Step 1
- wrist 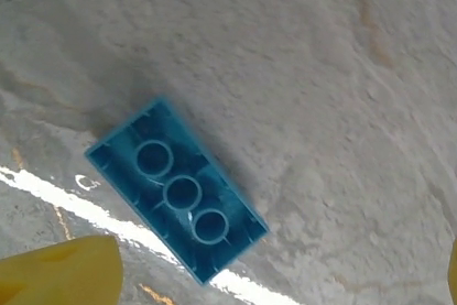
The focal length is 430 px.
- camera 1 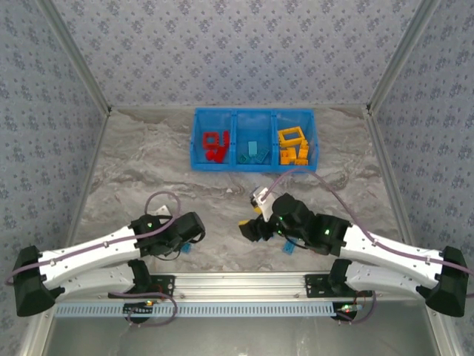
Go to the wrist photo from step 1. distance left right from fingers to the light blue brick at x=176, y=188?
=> left: 3.9 cm
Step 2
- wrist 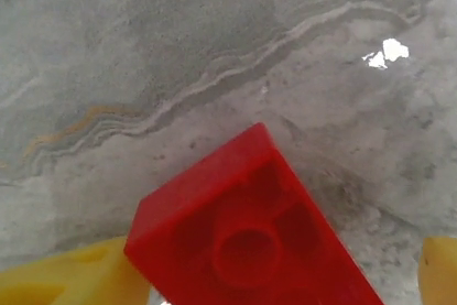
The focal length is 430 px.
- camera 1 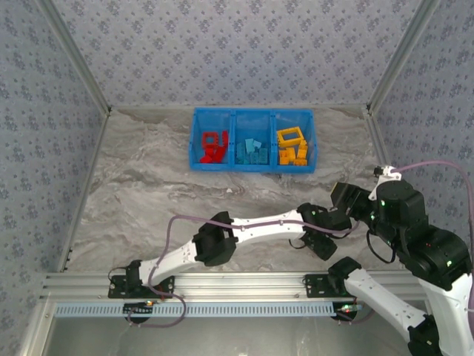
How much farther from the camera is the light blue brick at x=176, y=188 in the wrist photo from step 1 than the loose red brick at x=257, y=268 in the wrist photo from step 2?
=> 7.6 cm
